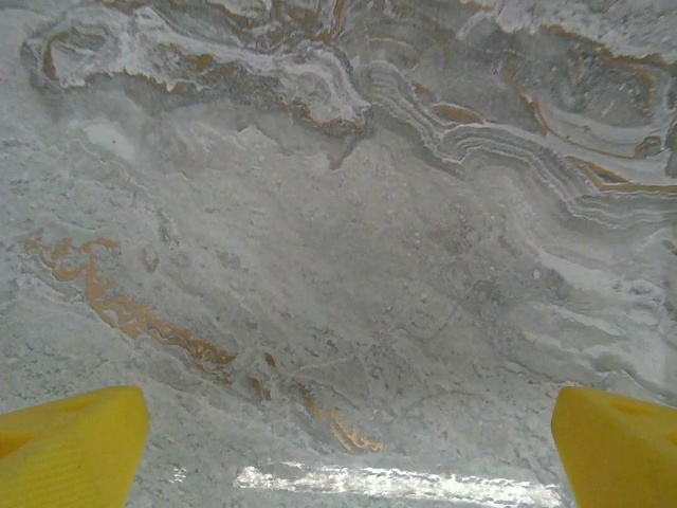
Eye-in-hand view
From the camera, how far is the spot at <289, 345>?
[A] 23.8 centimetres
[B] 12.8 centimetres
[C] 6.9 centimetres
B
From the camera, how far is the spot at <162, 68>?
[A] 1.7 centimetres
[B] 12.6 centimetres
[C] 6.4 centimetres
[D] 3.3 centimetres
B
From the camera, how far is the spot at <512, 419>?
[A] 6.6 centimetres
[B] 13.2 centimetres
B
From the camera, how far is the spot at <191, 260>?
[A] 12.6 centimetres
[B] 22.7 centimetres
A
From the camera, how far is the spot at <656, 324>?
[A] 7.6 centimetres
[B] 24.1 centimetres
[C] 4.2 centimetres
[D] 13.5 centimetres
D
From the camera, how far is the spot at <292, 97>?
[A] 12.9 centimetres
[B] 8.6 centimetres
A
